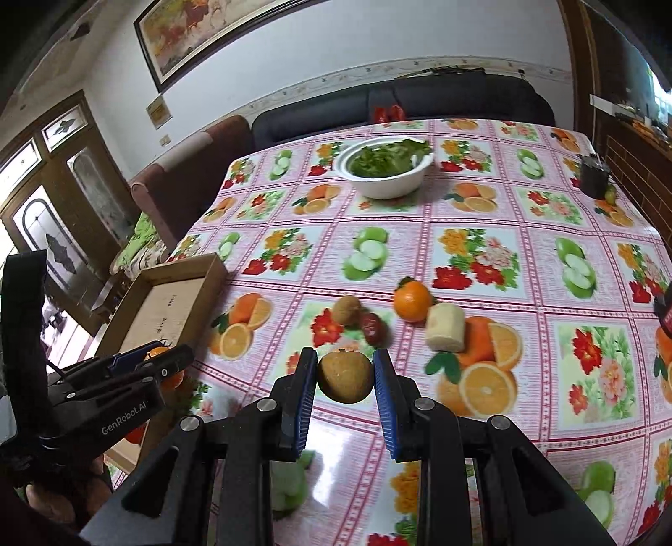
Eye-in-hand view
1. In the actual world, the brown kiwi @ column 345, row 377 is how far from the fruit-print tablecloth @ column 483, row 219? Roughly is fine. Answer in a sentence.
A straight line from the brown kiwi @ column 345, row 377 to the fruit-print tablecloth @ column 483, row 219 would be 0.27m long.
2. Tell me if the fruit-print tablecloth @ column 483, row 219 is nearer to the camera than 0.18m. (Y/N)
N
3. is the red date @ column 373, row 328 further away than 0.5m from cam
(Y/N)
N
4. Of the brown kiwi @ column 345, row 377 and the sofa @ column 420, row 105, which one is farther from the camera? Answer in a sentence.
Comparing how far the sofa @ column 420, row 105 and the brown kiwi @ column 345, row 377 are from the camera, the farther is the sofa.
